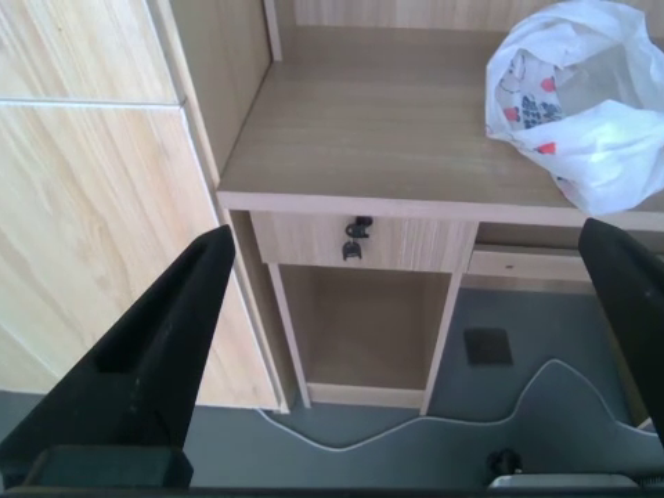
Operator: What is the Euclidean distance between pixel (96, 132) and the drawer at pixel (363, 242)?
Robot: 31.0 cm.
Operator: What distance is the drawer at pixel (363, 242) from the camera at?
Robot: 56.5 cm.
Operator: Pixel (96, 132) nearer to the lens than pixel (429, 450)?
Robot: Yep.
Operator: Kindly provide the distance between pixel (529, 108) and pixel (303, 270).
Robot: 42.9 cm.
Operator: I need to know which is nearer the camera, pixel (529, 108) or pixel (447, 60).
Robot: Pixel (529, 108).
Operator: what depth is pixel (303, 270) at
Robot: 78.7 cm.
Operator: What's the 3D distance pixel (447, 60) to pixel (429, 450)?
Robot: 73.6 cm.
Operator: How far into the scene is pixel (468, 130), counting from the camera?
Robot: 57.8 cm.
